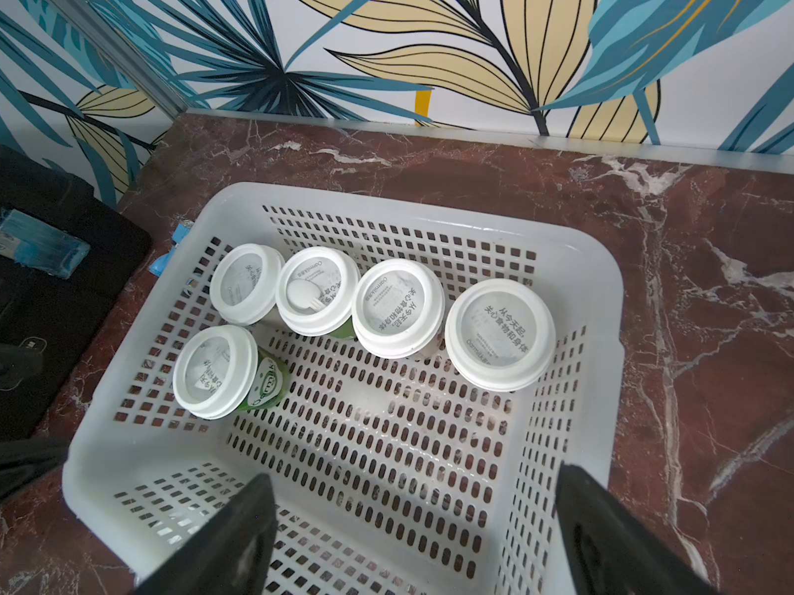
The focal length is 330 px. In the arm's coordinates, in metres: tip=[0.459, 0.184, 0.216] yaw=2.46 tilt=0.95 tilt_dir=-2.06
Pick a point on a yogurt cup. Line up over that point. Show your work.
Yogurt cup: pixel (499, 325)
Spot straight below the gripper: (476, 475)
Error right in the picture ≈ 0.028 m
Error up in the picture ≈ 0.085 m
Picture right, in the arm's axes = (cos(yaw), sin(yaw)) = (cos(2.46), sin(2.46)) = (-0.777, 0.630)
Picture up, in the arm's axes = (-sin(yaw), cos(yaw)) = (-0.630, -0.777)
Move = error right × picture right + error up × picture up = 0.028 × (-0.777, 0.630) + 0.085 × (-0.630, -0.777) = (-0.075, -0.048) m
Goal = tip + move = (0.459, 0.184) + (-0.075, -0.048) = (0.384, 0.136) m
Length of the move = √((-0.075)² + (-0.048)²) = 0.089 m
Lined up before the move (within 0.02 m)? 0.089 ≥ 0.02, so no
